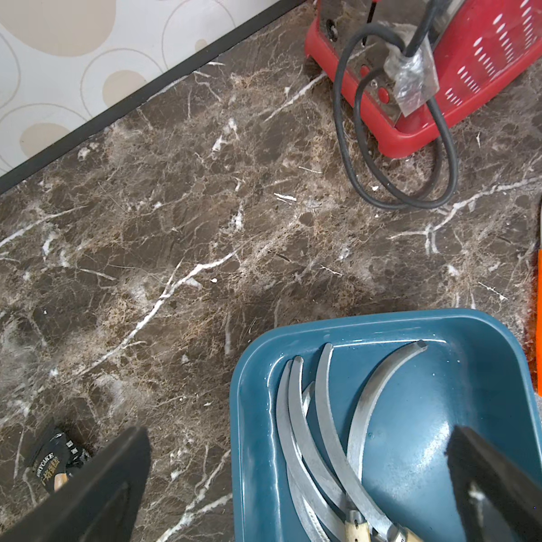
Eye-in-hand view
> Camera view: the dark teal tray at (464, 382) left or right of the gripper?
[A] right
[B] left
A
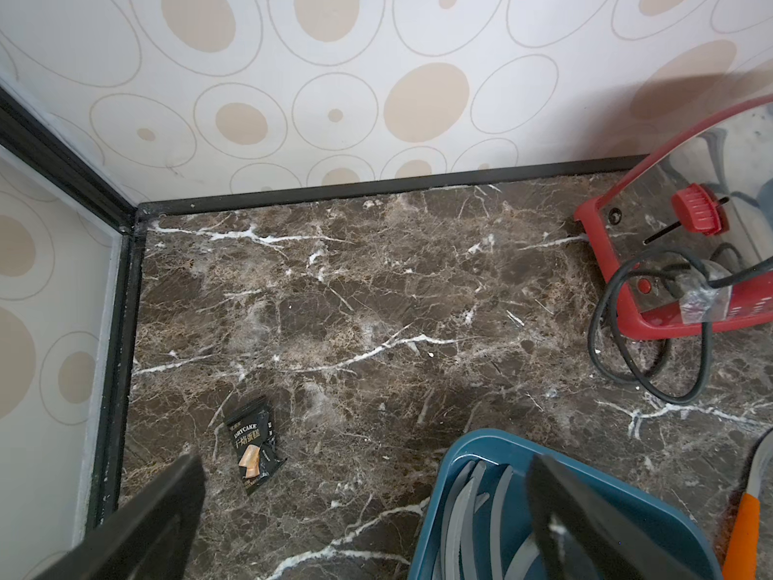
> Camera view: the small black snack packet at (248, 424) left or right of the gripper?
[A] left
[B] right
A
